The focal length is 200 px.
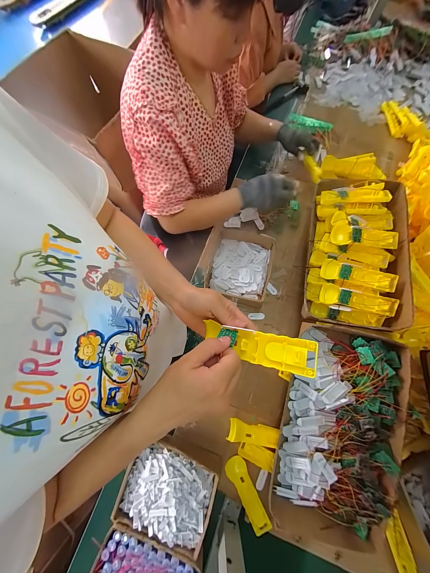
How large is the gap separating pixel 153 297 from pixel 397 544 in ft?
2.469

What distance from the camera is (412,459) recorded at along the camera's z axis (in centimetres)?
47.6

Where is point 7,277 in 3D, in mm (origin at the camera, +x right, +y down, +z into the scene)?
(-152, -6, 148)

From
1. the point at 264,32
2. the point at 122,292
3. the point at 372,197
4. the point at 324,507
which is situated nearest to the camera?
the point at 122,292

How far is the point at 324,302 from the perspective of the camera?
51.6 centimetres

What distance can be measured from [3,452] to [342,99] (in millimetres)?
1315

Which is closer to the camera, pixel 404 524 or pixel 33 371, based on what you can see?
pixel 33 371

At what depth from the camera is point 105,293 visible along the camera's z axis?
0.212 m

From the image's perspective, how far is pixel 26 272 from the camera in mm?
159

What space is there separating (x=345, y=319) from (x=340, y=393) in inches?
6.88

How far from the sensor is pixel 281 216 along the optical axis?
68.1 centimetres

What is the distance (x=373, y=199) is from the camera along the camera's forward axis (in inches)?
20.74

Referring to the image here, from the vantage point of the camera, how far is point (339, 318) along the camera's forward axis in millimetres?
513

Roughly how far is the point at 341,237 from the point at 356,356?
284 mm

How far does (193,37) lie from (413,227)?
782 mm

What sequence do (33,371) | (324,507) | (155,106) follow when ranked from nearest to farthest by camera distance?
(33,371), (155,106), (324,507)

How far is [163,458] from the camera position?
1.528 ft

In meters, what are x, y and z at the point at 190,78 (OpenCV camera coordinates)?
(-0.055, -0.468, 0.457)

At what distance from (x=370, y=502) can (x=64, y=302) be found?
655 millimetres

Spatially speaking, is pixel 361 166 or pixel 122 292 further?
pixel 361 166

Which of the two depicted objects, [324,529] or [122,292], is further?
[324,529]

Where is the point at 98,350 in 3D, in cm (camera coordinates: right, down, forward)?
(-11.6, 6.4, 20.3)

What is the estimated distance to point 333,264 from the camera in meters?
0.517
